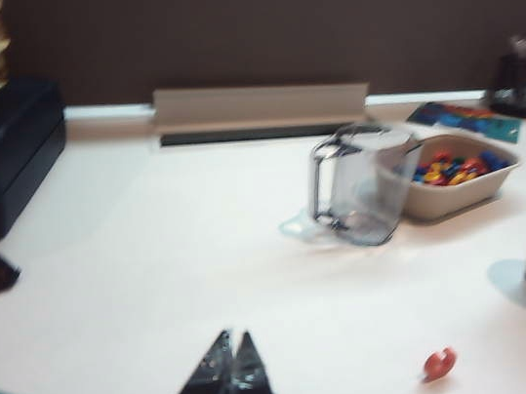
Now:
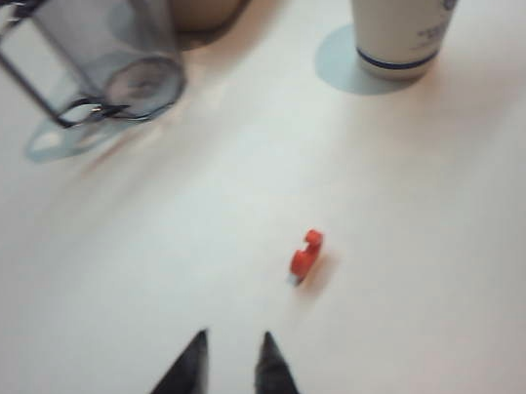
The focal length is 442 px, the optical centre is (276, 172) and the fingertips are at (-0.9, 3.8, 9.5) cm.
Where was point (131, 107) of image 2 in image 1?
[352, 233]
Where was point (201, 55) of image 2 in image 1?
[406, 229]
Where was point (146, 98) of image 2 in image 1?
[361, 234]
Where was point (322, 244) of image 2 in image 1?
[454, 363]
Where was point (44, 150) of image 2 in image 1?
[289, 231]
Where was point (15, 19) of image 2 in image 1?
[334, 154]
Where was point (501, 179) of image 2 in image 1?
out of view
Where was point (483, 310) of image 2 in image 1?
out of view
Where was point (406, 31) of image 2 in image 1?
out of view
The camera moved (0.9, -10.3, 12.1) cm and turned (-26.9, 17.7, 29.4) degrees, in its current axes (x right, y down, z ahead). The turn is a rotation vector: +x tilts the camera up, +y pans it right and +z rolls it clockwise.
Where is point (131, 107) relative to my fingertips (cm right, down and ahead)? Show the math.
In image 1: (352, 233)
Lens distortion: small
With the camera's turn undone = (352, 233) rotated by (26.9, -17.7, -29.4) degrees = (184, 15)
Parallax in y = 15 − 107 = -92 px
Pixels from centre = 15 − 172 = -157 px
Depth = (focal length × move down − pixels from centre × move ahead) / parallax = (442 × (-10.3) − (-157) × 12.1) / (-92) = (-4552.6 − (-1899.7)) / (-92) = -2652.9 / (-92) = 28.8 cm
Right of the camera = (x − centre x) × depth / focal length = (131 − 276) × 28.8 / 442 = -9.4 cm
Down from the camera = (y − centre y) × depth / focal length = (107 − 172) × 28.8 / 442 = -4.2 cm
Offset = (right, down, depth) − fingertips = (-9.4, -4.2, 28.8) − (-0.9, 3.8, 9.5) = (-8.5, -8.0, 19.3) cm
If I closed now, would that point be between the fingertips? no
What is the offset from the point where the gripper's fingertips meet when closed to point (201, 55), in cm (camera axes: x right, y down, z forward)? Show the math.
In image 1: (406, 229)
Lens distortion: small
With the camera's turn undone = (406, 229) rotated by (26.9, -17.7, -29.4) degrees = (230, -15)
Parallax in y = -15 − 55 = -70 px
Pixels from centre = -15 − 172 = -187 px
Depth = (focal length × move down − pixels from centre × move ahead) / parallax = (442 × (-10.3) − (-187) × 12.1) / (-70) = (-4552.6 − (-2262.7)) / (-70) = -2289.9 / (-70) = 32.7 cm
Right of the camera = (x − centre x) × depth / focal length = (201 − 276) × 32.7 / 442 = -5.5 cm
Down from the camera = (y − centre y) × depth / focal length = (55 − 172) × 32.7 / 442 = -8.7 cm
Offset = (right, down, depth) − fingertips = (-5.5, -8.7, 32.7) − (-0.9, 3.8, 9.5) = (-4.6, -12.5, 23.2) cm
If I closed now, would that point be between the fingertips? no
